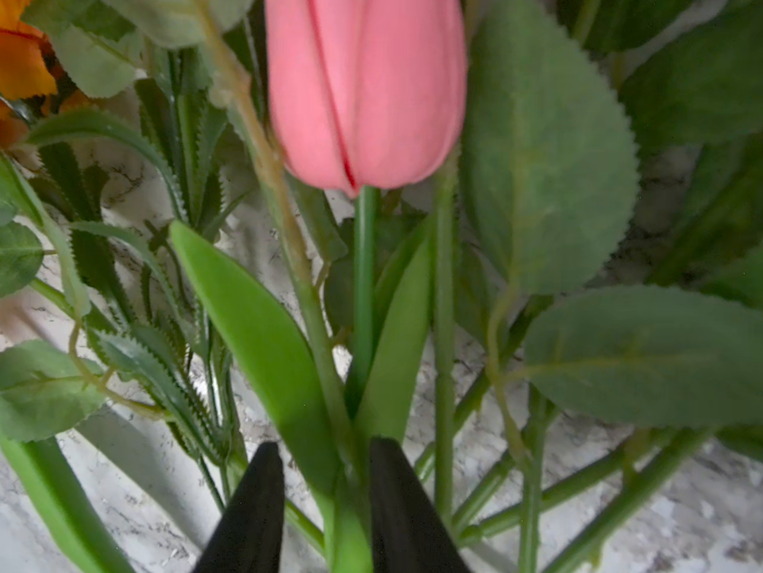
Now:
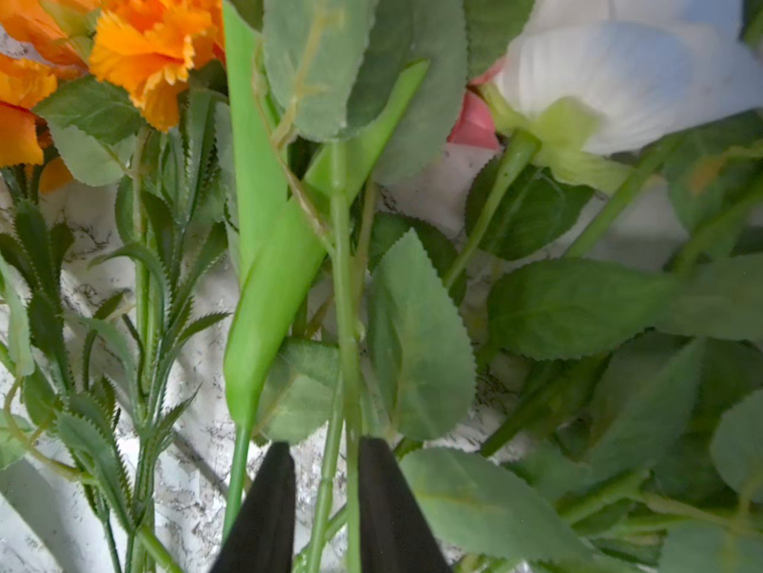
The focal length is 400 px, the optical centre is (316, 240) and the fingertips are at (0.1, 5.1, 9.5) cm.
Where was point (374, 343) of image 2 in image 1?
[471, 183]
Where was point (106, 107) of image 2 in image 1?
out of view
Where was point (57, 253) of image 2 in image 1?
[93, 189]
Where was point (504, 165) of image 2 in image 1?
out of view
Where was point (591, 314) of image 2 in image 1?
out of view
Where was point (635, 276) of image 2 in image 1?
out of view
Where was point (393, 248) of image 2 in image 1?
[487, 16]
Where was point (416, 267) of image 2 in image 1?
[522, 26]
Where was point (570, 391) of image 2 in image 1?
[760, 195]
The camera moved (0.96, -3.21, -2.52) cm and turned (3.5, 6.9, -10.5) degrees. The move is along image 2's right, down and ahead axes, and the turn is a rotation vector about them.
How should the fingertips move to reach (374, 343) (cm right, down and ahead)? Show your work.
In image 1: (471, 183)
Lens distortion: small, but non-square pixels can throw off triangulation
Estimated depth ≈ 12.9 cm
Right of the camera ≈ 1.9 cm
Down from the camera ≈ 3.1 cm
From the fingertips = (right, down, depth) - fingertips = (1.9, 3.1, 12.9) - (0.1, 5.1, 9.5) = (1.8, -2.0, 3.4) cm
Between the fingers? no
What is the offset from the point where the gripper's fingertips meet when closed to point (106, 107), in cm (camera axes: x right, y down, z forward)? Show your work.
In image 1: out of view, so can't triangulate
Estimated depth ≈ 15.0 cm
Right of the camera ≈ -7.9 cm
Down from the camera ≈ -4.6 cm
From the fingertips = (right, down, depth) - fingertips = (-7.9, -4.6, 15.0) - (0.1, 5.1, 9.5) = (-8.0, -9.7, 5.5) cm
Between the fingers? no
